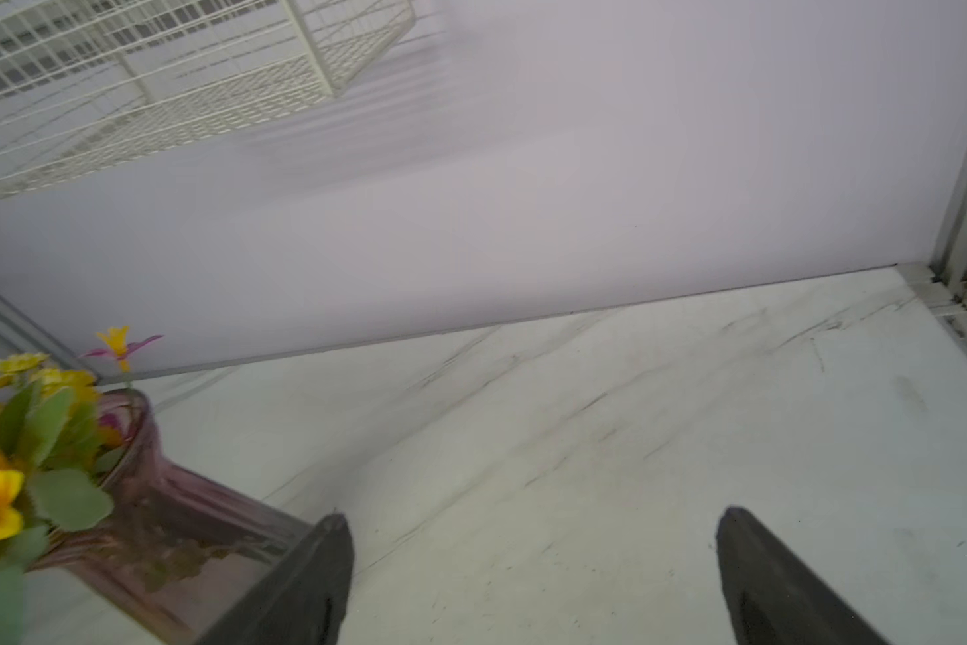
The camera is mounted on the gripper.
Left or right: where is the vase relative to the jaws?
[A] right [B] left
B
Question for the scene: gripper goes 20 cm ahead in its facing direction — is the vase still beyond it?
[A] Yes [B] No
B
For pointing straight at the vase, is the needed shift up or down in the camera frame?
[A] down [B] up
A
